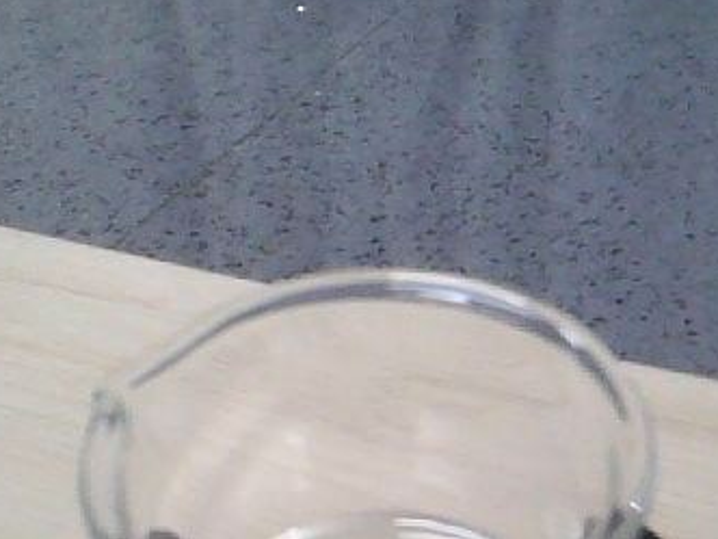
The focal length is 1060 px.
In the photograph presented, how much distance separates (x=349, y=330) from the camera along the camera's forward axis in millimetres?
126

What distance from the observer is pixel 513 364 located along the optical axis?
125 millimetres

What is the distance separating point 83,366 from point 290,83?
0.179 metres

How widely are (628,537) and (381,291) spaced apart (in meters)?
0.092

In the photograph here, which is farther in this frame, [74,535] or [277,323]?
[74,535]

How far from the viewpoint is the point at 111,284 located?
0.222 metres

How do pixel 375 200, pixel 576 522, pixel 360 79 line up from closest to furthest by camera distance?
pixel 576 522
pixel 375 200
pixel 360 79

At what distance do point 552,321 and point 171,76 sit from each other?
0.191 meters

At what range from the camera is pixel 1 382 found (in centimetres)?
19.7

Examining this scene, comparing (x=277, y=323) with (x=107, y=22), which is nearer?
(x=277, y=323)

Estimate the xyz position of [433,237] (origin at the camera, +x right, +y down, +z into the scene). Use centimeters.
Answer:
(1.9, -0.8, 26.9)

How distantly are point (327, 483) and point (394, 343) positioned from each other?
0.062ft

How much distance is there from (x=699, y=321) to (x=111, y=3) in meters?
0.286

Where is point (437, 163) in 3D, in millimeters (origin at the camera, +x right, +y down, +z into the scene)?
(23, -30, 304)

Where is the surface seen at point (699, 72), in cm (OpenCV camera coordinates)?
(11.3, -6.5, 35.1)

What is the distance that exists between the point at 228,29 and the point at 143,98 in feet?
0.208

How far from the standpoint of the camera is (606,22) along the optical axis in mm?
393

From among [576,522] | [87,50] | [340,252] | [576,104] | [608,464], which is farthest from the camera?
[87,50]

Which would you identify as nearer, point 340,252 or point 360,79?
point 340,252

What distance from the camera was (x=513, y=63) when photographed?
1.194 feet

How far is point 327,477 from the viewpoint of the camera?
0.119 metres

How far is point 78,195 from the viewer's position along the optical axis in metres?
0.295

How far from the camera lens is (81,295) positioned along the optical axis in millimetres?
219
